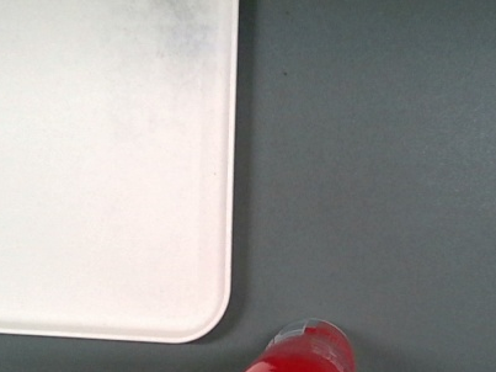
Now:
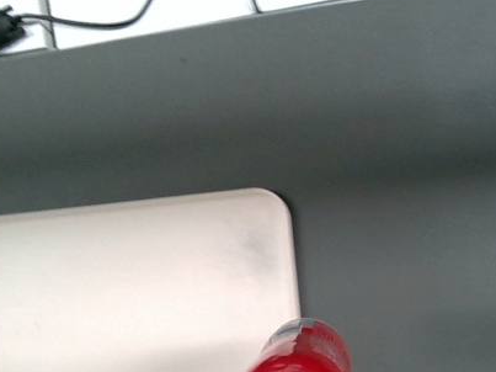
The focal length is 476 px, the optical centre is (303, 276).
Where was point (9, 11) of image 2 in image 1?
out of view
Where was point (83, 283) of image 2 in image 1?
out of view
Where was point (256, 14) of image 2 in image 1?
out of view
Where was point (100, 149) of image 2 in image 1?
out of view
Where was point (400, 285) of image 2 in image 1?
[430, 101]
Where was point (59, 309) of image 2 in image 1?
out of view
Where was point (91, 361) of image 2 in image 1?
out of view
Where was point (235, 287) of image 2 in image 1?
[132, 77]
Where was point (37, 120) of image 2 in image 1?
out of view
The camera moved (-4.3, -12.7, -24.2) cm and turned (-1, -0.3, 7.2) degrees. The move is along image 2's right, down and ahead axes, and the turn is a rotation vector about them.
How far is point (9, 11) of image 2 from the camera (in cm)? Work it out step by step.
In image 1: out of view, so can't triangulate
Estimated depth ≈ 52.8 cm
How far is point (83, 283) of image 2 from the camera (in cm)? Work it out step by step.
In image 1: out of view, so can't triangulate
Estimated depth ≈ 54.5 cm
